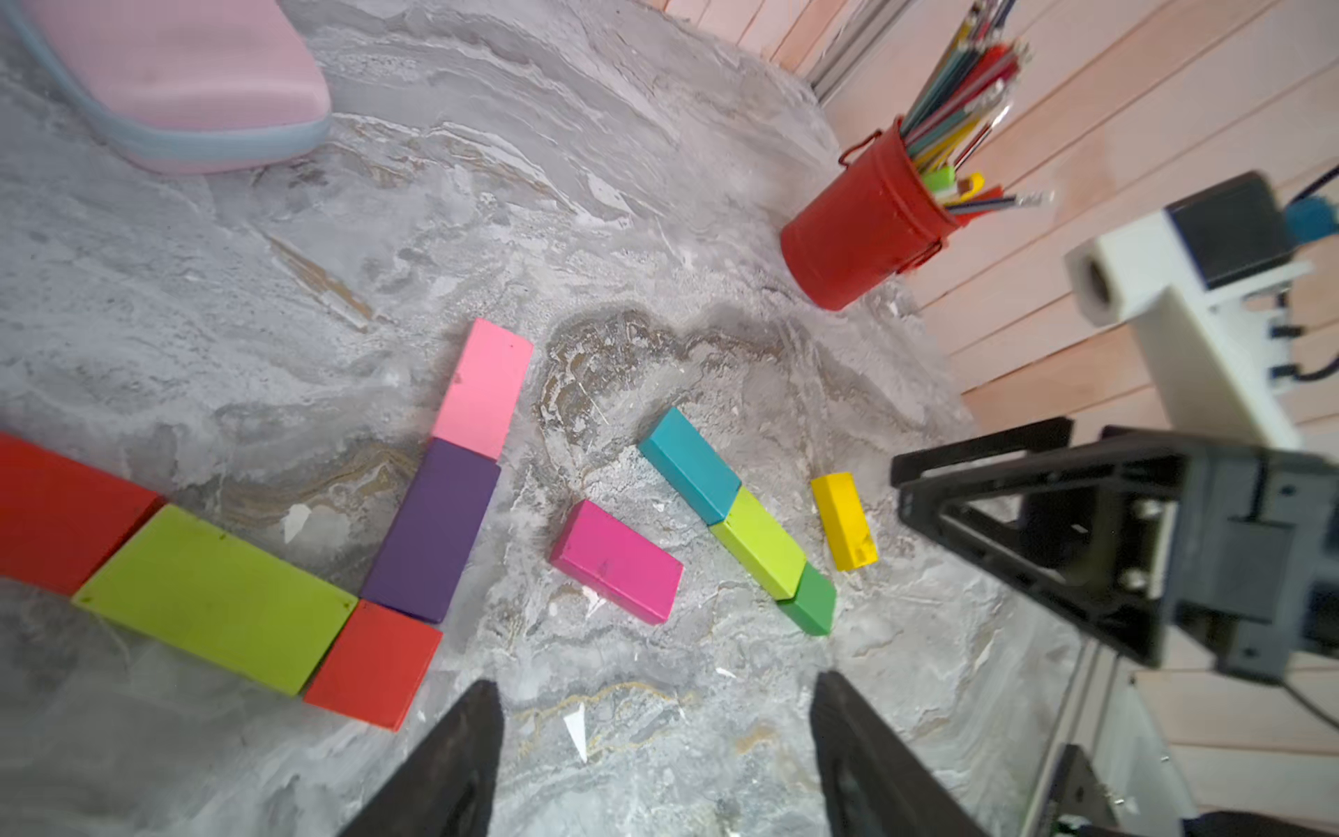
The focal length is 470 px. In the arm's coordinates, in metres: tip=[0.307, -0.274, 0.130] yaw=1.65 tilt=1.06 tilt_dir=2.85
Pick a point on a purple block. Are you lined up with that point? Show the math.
Purple block: pixel (411, 582)
Where the gripper would land if lowered vertically: (495, 691)
Offset right in the image ≈ -0.040 m
Offset up in the image ≈ 0.032 m
Image right, in the arm's axes = (cos(yaw), sin(yaw)) = (cos(1.65), sin(1.65)) = (-0.079, 0.997)
Image up, in the arm's axes = (-sin(yaw), cos(yaw)) = (-0.997, -0.079)
Move = offset right · image right + offset up · image up = -0.040 · (-0.079, 0.997) + 0.032 · (-0.997, -0.079) = (-0.029, -0.042) m
New position = tip + move = (0.307, -0.274) + (-0.029, -0.042) = (0.278, -0.316) m
Length of the move = √((-0.029)² + (-0.042)²) = 0.051 m
Lined up (within 0.02 m)? 0.051 ≥ 0.02, so no
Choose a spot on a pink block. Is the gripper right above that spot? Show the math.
Pink block: pixel (607, 556)
Where the gripper would land if lowered vertically: (495, 691)
Offset right in the image ≈ 0.037 m
Offset up in the image ≈ 0.050 m
Image right, in the arm's axes = (cos(yaw), sin(yaw)) = (cos(1.65), sin(1.65)) = (-0.079, 0.997)
Image up, in the arm's axes = (-sin(yaw), cos(yaw)) = (-0.997, -0.079)
Move = offset right · image right + offset up · image up = 0.037 · (-0.079, 0.997) + 0.050 · (-0.997, -0.079) = (-0.053, 0.033) m
New position = tip + move = (0.307, -0.274) + (-0.053, 0.033) = (0.254, -0.241) m
Length of the move = √((-0.053)² + 0.033²) = 0.062 m
Lined up (within 0.02 m)? 0.062 ≥ 0.02, so no
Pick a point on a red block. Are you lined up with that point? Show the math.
Red block: pixel (365, 684)
Where the gripper would land if lowered vertically: (495, 691)
Offset right in the image ≈ -0.046 m
Offset up in the image ≈ 0.003 m
Image right, in the arm's axes = (cos(yaw), sin(yaw)) = (cos(1.65), sin(1.65)) = (-0.079, 0.997)
Image up, in the arm's axes = (-sin(yaw), cos(yaw)) = (-0.997, -0.079)
Move = offset right · image right + offset up · image up = -0.046 · (-0.079, 0.997) + 0.003 · (-0.997, -0.079) = (0.001, -0.046) m
New position = tip + move = (0.307, -0.274) + (0.001, -0.046) = (0.308, -0.320) m
Length of the move = √(0.001² + (-0.046)²) = 0.046 m
Lined up (within 0.02 m)? 0.046 ≥ 0.02, so no
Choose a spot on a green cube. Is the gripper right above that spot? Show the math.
Green cube: pixel (811, 608)
Where the gripper would land if lowered vertically: (495, 691)
Offset right in the image ≈ 0.173 m
Offset up in the image ≈ 0.039 m
Image right, in the arm's axes = (cos(yaw), sin(yaw)) = (cos(1.65), sin(1.65)) = (-0.079, 0.997)
Image up, in the arm's axes = (-sin(yaw), cos(yaw)) = (-0.997, -0.079)
Move = offset right · image right + offset up · image up = 0.173 · (-0.079, 0.997) + 0.039 · (-0.997, -0.079) = (-0.053, 0.169) m
New position = tip + move = (0.307, -0.274) + (-0.053, 0.169) = (0.254, -0.105) m
Length of the move = √((-0.053)² + 0.169²) = 0.177 m
Lined up (within 0.02 m)? 0.177 ≥ 0.02, so no
